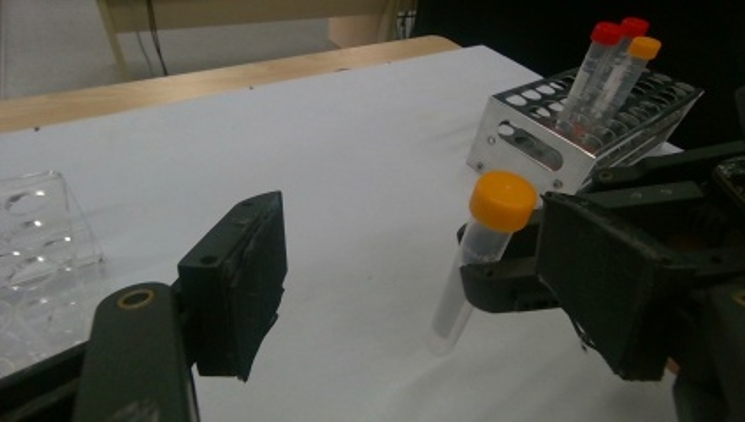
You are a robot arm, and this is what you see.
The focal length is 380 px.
As the crow flies, the round orange cap @ (503,197) to the red cap @ (607,32) is twenty-seven centimetres.
The image puts the round orange cap @ (503,197) at a depth of thirteen centimetres.
The round orange cap @ (503,197) measures two centimetres across.
